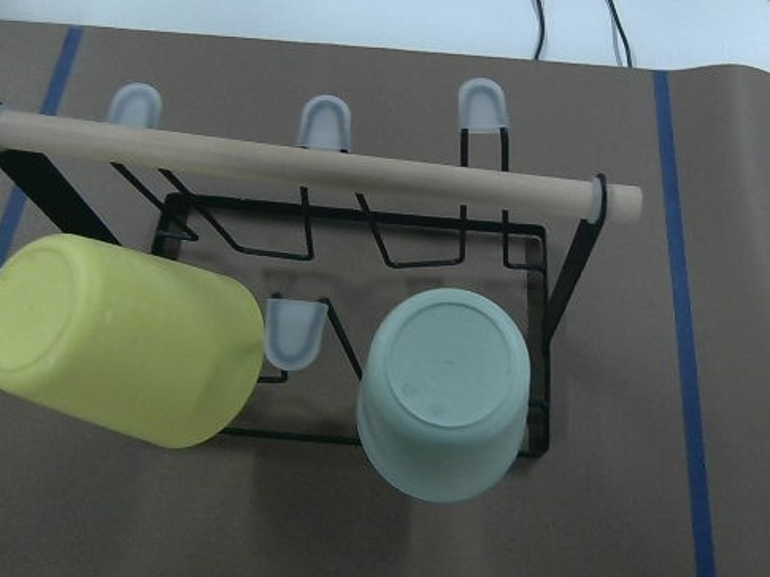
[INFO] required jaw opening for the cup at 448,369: 0.060 m
